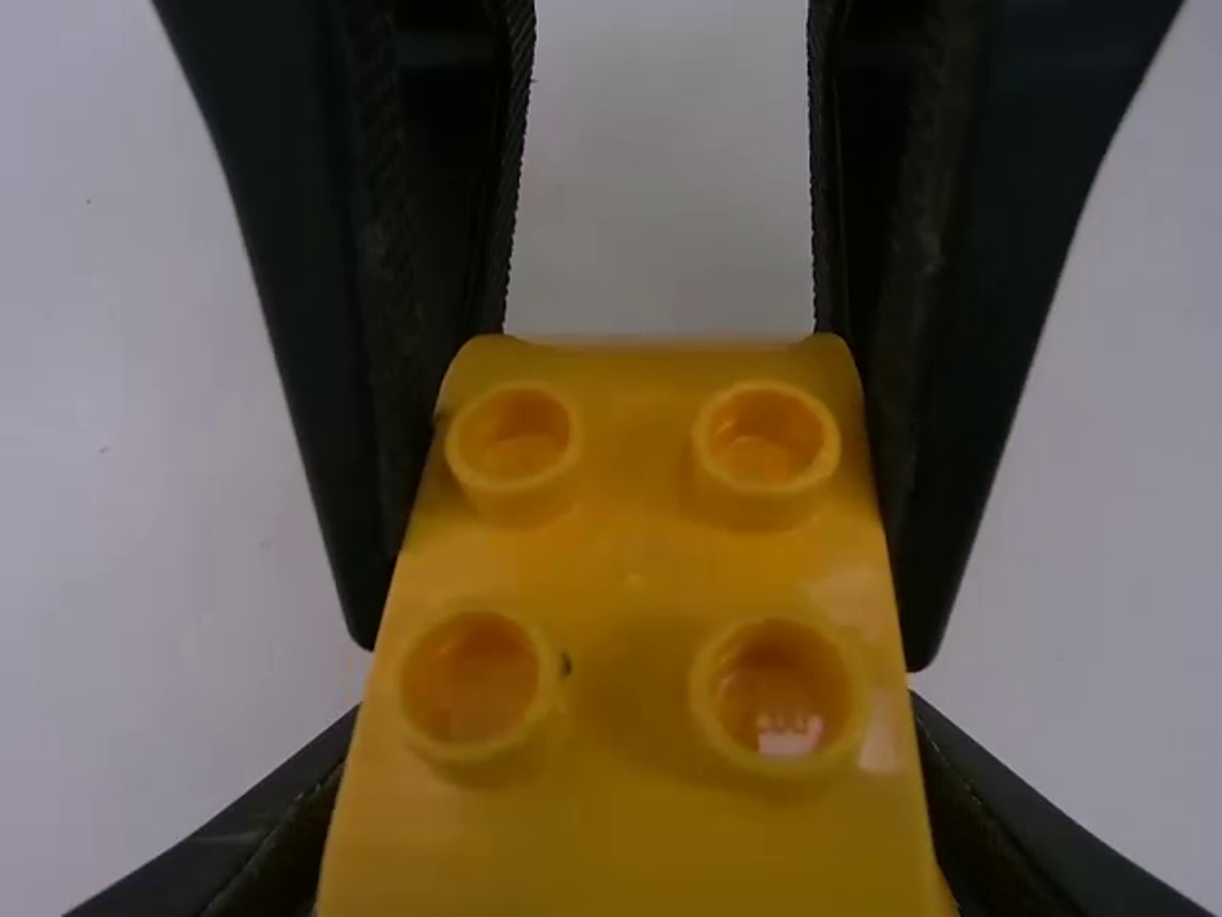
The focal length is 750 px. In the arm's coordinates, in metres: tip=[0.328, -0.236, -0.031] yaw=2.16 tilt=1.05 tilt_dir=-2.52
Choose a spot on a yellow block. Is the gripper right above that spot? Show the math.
Yellow block: at (640, 575)
Where the gripper would land: (631, 736)
Error right in the picture ≈ 0.004 m
Error up in the picture ≈ -0.003 m
Picture right, in the arm's axes = (cos(yaw), sin(yaw)) = (cos(2.16), sin(2.16)) = (-0.556, 0.831)
Picture up, in the arm's axes = (-sin(yaw), cos(yaw)) = (-0.831, -0.556)
Move = error right · picture right + error up · picture up = 0.004 · (-0.556, 0.831) + (-0.003) · (-0.831, -0.556) = (0.000, 0.005) m
Goal = tip + move = (0.328, -0.236) + (0.000, 0.005) = (0.328, -0.231) m
Length of the move = √(0.000² + 0.005²) = 0.005 m
Lined up (within 0.02 m)? 0.005 < 0.02, so yes
